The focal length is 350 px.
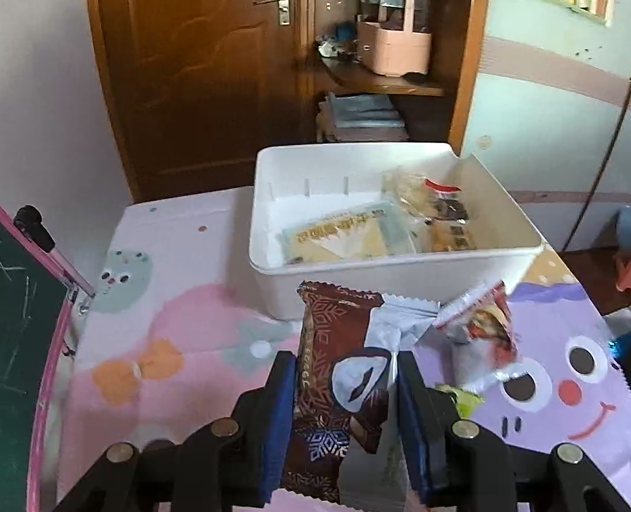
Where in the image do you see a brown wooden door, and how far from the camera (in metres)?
[203, 27], 1.149 metres

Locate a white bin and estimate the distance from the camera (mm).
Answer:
(283, 205), 523 mm

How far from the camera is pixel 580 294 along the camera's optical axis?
383 mm

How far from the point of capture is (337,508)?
0.231 m

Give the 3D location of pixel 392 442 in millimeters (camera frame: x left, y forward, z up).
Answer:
(-23, 94, -56)

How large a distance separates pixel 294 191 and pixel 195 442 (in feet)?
1.579

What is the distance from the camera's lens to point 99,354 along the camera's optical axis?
338mm

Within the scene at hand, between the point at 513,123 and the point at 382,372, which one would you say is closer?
the point at 382,372

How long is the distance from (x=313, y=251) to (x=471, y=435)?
340 mm

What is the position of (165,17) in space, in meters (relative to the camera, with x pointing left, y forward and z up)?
(0.610, 1.083, 0.954)

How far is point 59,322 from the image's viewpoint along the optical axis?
52.1 cm

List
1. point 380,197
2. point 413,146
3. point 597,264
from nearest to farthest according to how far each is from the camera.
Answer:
point 413,146
point 380,197
point 597,264

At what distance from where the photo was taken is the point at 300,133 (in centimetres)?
153.6

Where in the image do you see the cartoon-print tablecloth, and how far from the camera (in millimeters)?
(180, 343), 352 millimeters

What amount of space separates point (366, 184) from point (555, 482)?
20.02 inches

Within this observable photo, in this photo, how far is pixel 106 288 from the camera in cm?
41.1

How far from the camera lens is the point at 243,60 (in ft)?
4.185

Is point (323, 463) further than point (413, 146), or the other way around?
point (413, 146)

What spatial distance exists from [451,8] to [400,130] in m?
0.517

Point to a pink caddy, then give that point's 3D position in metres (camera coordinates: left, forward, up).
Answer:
(392, 45), at (-0.212, 0.879, 0.616)

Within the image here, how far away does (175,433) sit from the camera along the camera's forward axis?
27.9cm
